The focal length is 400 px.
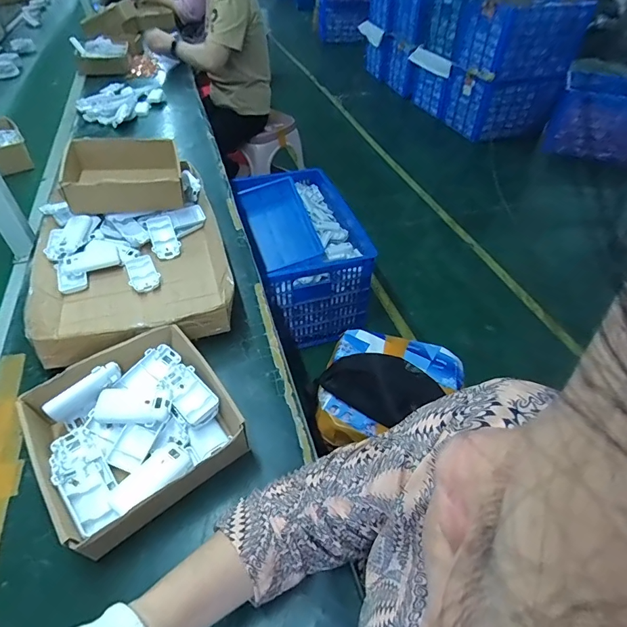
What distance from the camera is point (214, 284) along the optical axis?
711 mm

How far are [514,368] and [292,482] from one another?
136.5 cm

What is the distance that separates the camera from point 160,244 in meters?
0.772

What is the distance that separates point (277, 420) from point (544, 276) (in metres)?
1.654

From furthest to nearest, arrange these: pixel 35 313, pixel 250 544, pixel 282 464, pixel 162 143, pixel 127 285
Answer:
pixel 162 143 > pixel 127 285 > pixel 35 313 > pixel 282 464 > pixel 250 544

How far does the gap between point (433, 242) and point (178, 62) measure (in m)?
1.332

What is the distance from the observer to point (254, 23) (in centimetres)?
145.3

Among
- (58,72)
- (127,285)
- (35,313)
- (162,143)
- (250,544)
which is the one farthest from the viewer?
(58,72)

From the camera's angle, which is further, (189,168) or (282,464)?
(189,168)

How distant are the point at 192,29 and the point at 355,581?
2510 mm

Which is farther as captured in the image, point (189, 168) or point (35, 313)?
point (189, 168)

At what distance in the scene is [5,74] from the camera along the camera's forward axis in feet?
4.825

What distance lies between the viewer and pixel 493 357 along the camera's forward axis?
1.539 meters

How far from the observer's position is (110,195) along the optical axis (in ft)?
2.511

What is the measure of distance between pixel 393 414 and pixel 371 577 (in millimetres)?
451

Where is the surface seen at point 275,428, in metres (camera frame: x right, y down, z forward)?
(-0.051, 0.153, 0.535)

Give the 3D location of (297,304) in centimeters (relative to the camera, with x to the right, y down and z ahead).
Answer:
(-5.5, -3.1, 138.7)

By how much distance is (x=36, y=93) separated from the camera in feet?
4.461

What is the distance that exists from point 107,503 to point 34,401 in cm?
16.0

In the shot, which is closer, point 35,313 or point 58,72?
point 35,313

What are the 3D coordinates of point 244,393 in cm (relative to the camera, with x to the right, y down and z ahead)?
(-9.7, 11.3, 56.5)

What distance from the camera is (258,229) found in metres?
1.553

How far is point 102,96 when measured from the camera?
1311 mm
